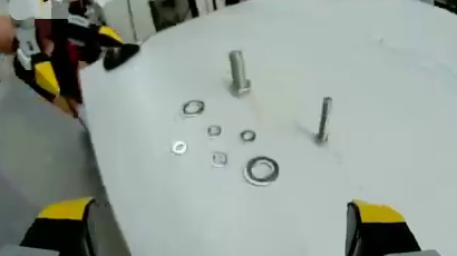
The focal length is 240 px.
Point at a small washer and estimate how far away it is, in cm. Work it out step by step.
Location: (261, 171)
Edge pixels: (244, 171), (279, 171)
Span in pixels = 279 - 244 = 35 px
True span ≈ 3.7 cm
Depth = focal length * true span / span in pixels = 240 * 3.7 / 35 = 25.4 cm
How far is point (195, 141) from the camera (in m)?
0.29
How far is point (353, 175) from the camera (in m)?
0.20
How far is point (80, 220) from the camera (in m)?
0.08
